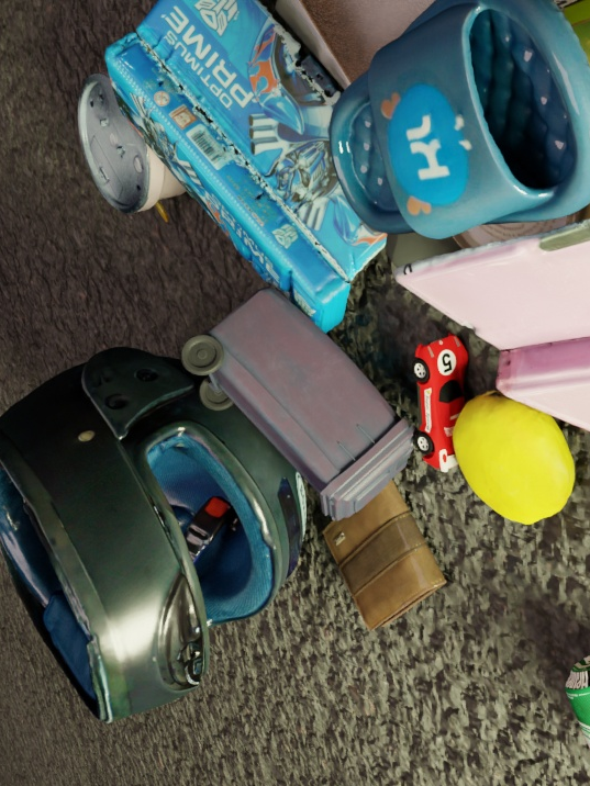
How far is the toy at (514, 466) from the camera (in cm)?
66.2
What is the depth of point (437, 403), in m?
0.682
